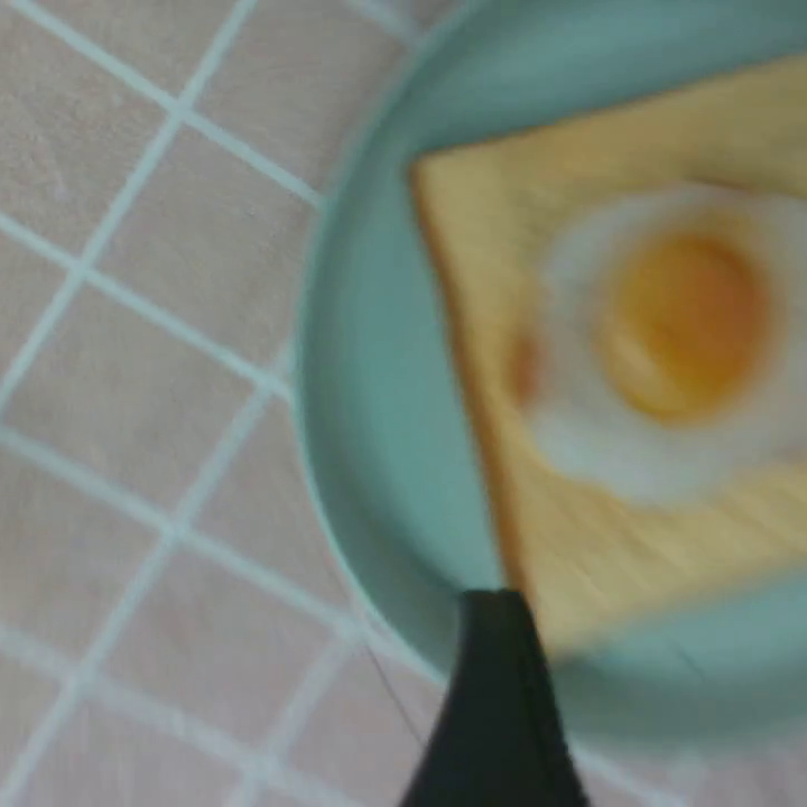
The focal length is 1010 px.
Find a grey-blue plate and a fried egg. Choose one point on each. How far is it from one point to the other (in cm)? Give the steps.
Grey-blue plate: at (734, 665), depth ≈ 25.0 cm
Fried egg: at (720, 328), depth ≈ 21.8 cm
Difference in the image plane ≈ 8.1 cm
Depth difference = 25.0 - 21.8 = 3.2 cm
Distance = √(difference in the image plane² + depth difference²) = √(8.1² + 3.2²) = 8.7 cm
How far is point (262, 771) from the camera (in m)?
0.244
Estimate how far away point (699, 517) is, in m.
0.231
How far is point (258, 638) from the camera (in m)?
0.240
